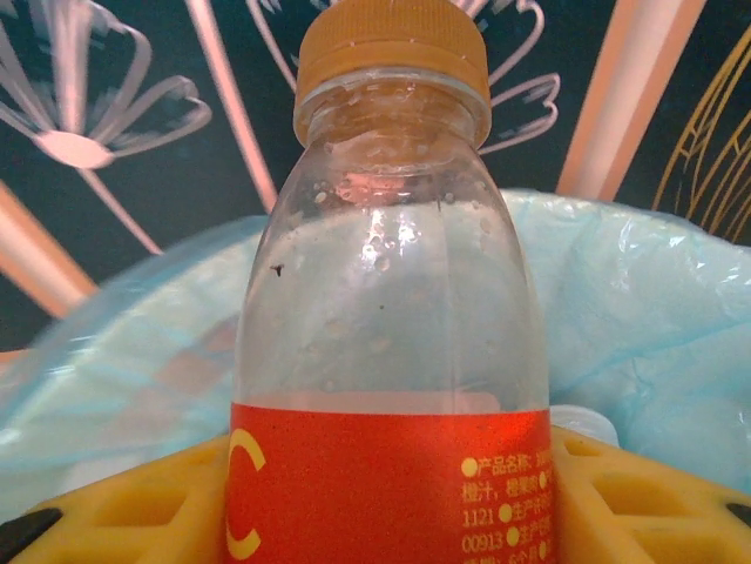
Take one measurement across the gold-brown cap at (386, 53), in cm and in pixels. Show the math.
True size ~ 3.7 cm
Opposite edges: (299, 53), (485, 53)
Size in pixels = 485 - 299 = 186 px
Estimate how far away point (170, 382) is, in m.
0.16
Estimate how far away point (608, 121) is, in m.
0.25
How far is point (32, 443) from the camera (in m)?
0.12
